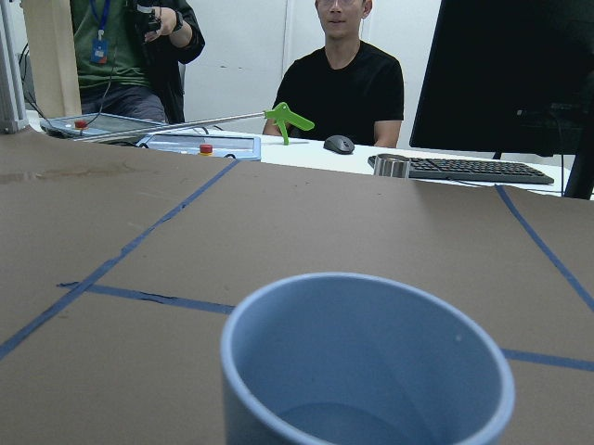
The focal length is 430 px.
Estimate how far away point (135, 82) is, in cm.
164.2
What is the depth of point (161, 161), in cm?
64.9
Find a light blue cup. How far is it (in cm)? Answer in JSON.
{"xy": [337, 357], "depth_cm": 15.8}
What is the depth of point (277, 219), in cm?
47.5
